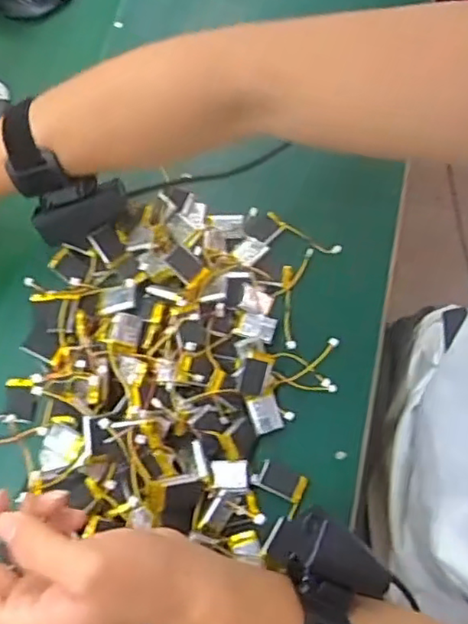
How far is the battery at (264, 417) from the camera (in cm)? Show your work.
Opposite edges: (259, 396), (271, 432)
Actual size ≈ 2.8 cm
Apparent size = √((271 - 259)² + (432 - 396)²) = 38 px
Focal length ≈ 610 px
Distance from the camera = focal length · actual size / apparent size = 610 · 2.8 / 38 = 44.9 cm
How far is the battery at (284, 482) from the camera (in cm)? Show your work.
Opposite edges: (256, 473), (303, 496)
Actual size ≈ 3.7 cm
Apparent size = √((303 - 256)² + (496 - 473)²) = 52 px
Distance from the camera = focal length · actual size / apparent size = 610 · 3.7 / 52 = 43.4 cm
